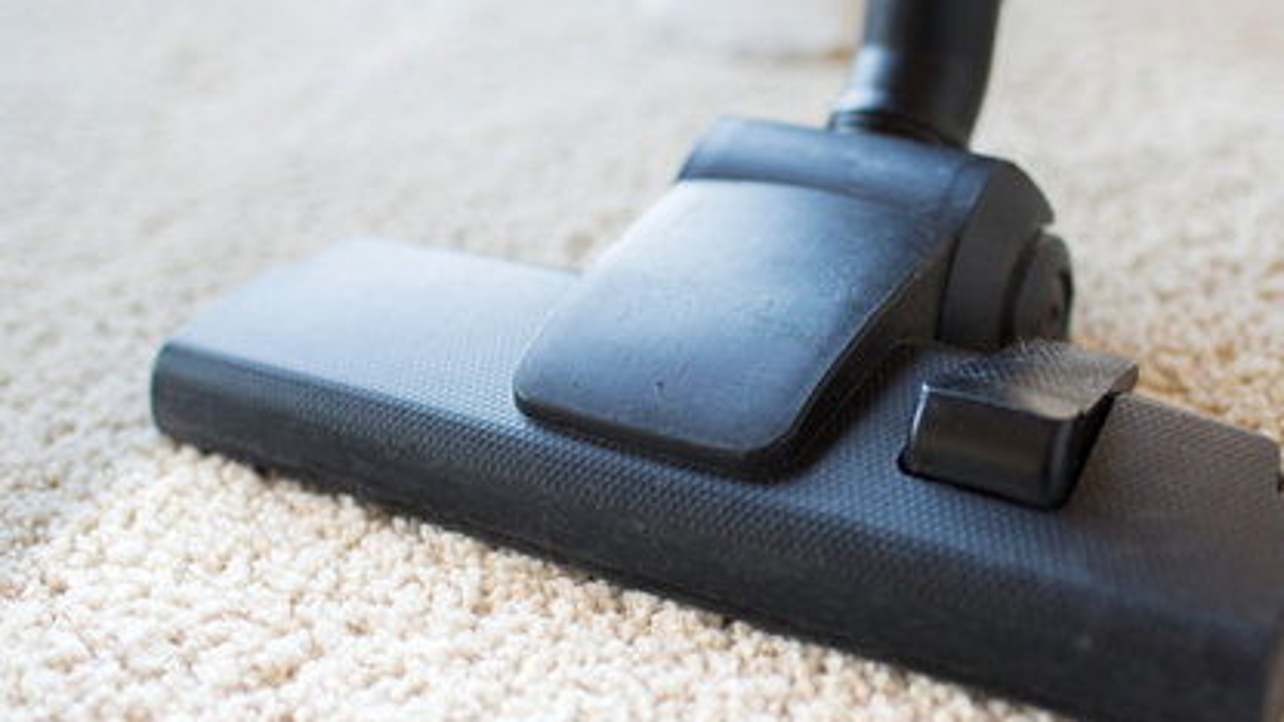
What's the span of the foot pedal switch at (1017, 421) along its longest direction? Use a full sentence.
Answer: The longest measurement of the foot pedal switch at (1017, 421) is around 2.1 in.
How far is the black plastic housing at (800, 538) away from the foot pedal switch at (1017, 421)? Use a full sentence.
Answer: The vector from the black plastic housing at (800, 538) to the foot pedal switch at (1017, 421) has a length of 2.1 in.
